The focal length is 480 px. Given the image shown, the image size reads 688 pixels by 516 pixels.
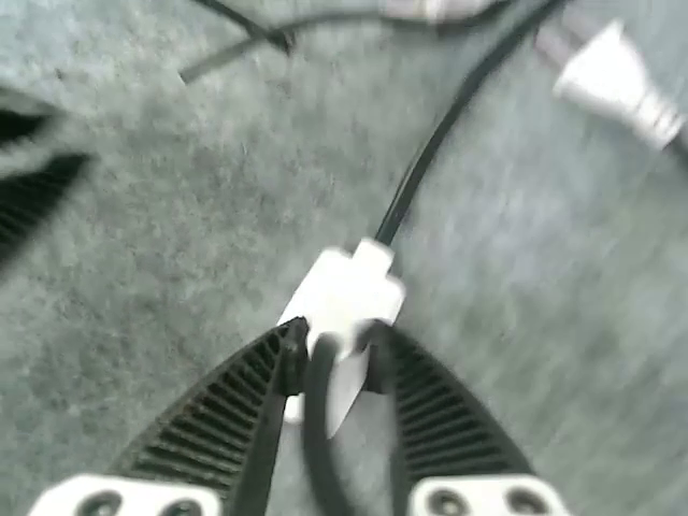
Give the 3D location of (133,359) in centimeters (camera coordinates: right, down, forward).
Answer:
(-6.7, 3.1, 14.9)

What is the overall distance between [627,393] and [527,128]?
0.087 meters

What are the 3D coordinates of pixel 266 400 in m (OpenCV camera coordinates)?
(-0.018, 0.028, 0.097)

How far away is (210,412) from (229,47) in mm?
111

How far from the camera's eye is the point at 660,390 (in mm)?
149

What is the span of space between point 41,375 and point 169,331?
0.041 meters

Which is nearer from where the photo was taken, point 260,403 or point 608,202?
point 260,403

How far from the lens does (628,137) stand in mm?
150

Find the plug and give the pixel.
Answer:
(346, 294)

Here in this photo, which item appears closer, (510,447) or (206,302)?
(510,447)

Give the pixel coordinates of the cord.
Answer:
(430, 151)

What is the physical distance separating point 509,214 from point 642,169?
0.142ft

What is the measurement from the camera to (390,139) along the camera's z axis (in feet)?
0.492

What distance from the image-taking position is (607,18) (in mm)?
151

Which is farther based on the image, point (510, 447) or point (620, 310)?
point (620, 310)

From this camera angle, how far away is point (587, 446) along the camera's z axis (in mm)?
149

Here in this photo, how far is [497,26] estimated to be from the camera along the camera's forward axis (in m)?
0.151

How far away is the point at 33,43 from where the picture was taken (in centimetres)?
15.0

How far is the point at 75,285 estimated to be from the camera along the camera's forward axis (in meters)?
0.149
